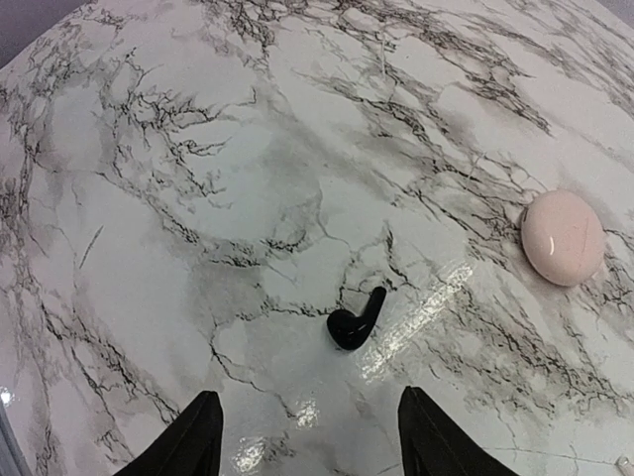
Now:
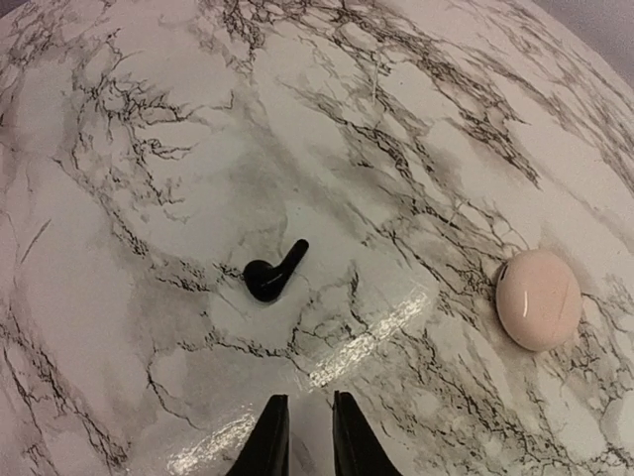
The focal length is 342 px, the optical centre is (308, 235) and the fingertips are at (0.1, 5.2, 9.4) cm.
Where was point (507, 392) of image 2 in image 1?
[545, 328]
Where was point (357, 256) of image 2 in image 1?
[388, 216]
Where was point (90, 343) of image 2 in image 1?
[155, 328]
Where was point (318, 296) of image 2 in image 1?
[358, 255]
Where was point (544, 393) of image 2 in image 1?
[581, 327]
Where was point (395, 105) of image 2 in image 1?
[405, 78]
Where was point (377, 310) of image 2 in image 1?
[414, 262]
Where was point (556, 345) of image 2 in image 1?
[584, 278]
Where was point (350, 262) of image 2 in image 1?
[383, 222]
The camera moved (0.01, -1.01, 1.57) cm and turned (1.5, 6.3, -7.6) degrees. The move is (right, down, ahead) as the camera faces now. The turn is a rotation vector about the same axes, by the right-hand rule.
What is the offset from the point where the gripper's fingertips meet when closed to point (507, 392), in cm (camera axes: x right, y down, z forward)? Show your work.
Match in image 1: (545, 328)
Lens distortion: too large to triangulate
Depth by eye ≈ 12.8 cm
Right of the camera ≈ 9.2 cm
Down from the camera ≈ 7.2 cm
From the fingertips = (right, down, depth) - fingertips = (9.2, 7.2, 12.8) - (0.1, 5.2, 9.4) = (9.1, 2.0, 3.4) cm
Between the fingers? no
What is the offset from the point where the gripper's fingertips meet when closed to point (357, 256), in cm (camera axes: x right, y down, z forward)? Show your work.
Match in image 1: (388, 216)
Lens distortion: small
Without the rotation = (388, 216) rotated by (-1.5, -6.3, 7.6) degrees = (350, 233)
Disparity in y = 233 - 256 = -23 px
Pixels from centre = 233 - 235 = -2 px
Depth = (focal length * move down - pixels from centre * move ahead) / disparity = (342 * (-1.01) - (-2) * 1.57) / (-23) = (-345.42 - (-3.14)) / (-23) = -342.28 / (-23) = 14.9 cm
Right of the camera = (x - centre x) * depth / focal length = (357 - 308) * 14.9 / 342 = 2.1 cm
Down from the camera = (y - centre y) * depth / focal length = (256 - 235) * 14.9 / 342 = 0.9 cm
From the fingertips = (right, down, depth) - fingertips = (2.1, 0.9, 14.9) - (0.1, 5.2, 9.4) = (2.0, -4.3, 5.5) cm
Between the fingers? no
